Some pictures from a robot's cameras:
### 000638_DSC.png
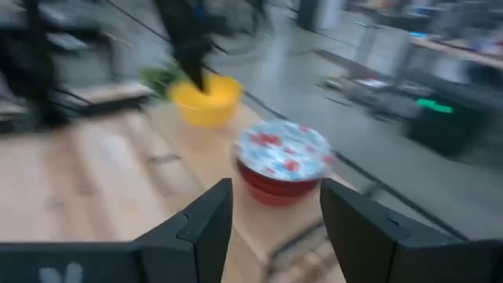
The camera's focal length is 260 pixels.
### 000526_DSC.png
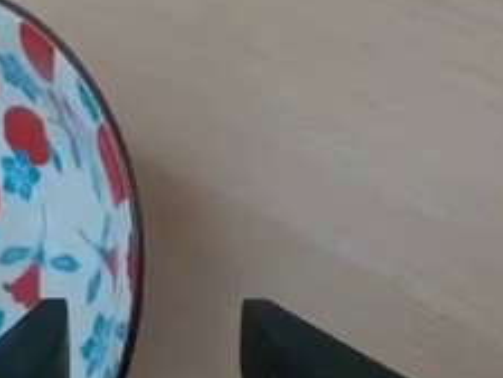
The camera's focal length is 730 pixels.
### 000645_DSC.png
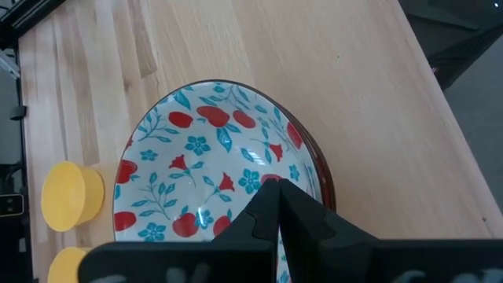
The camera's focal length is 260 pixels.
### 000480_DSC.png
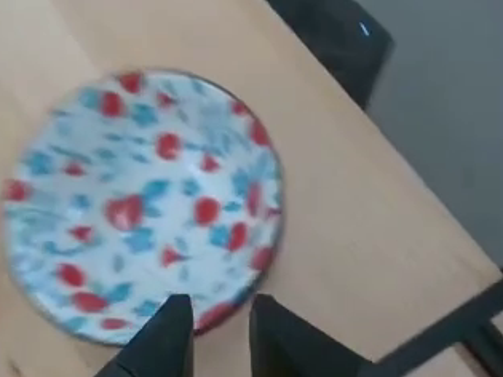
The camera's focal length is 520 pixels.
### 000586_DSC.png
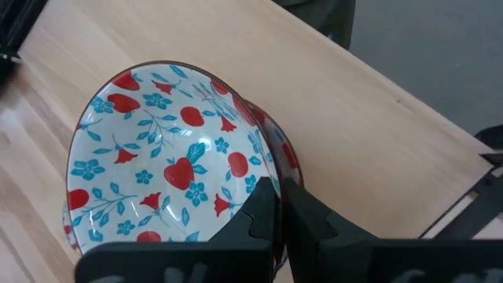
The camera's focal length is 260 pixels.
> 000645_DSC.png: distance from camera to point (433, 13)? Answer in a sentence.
I'd estimate 63 cm.
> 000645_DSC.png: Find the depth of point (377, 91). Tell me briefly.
17 cm from the camera.
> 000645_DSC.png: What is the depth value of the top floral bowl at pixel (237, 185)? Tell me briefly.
16 cm, roughly.
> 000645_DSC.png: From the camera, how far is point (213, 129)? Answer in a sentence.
It's roughly 15 cm from the lens.
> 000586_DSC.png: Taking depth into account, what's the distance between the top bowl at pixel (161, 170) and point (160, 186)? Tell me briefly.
1 cm
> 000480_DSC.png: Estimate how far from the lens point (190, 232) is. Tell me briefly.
About 25 cm.
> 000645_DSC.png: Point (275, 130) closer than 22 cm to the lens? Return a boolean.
True
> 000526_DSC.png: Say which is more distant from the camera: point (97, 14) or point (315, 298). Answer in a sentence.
That's point (97, 14).
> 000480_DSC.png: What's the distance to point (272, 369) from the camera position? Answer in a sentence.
It's 9 cm away.
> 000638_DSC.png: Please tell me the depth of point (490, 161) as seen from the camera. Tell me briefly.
Around 248 cm.
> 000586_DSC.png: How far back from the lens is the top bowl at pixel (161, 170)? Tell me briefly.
Estimated at 15 cm.
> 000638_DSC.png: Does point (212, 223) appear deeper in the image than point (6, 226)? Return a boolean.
False
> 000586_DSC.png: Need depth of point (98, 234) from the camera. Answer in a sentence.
I'd estimate 13 cm.
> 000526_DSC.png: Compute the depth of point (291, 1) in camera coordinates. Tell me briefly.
Around 18 cm.
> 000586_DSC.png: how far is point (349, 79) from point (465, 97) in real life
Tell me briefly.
Just about 119 cm.
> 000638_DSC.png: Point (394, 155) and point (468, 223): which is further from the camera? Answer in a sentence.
Point (394, 155) is deeper.
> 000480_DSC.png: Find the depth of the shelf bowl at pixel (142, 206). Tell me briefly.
Approximately 26 cm.
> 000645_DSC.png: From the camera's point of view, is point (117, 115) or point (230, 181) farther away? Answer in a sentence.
My answer is point (117, 115).
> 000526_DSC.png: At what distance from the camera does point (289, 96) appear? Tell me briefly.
17 cm.
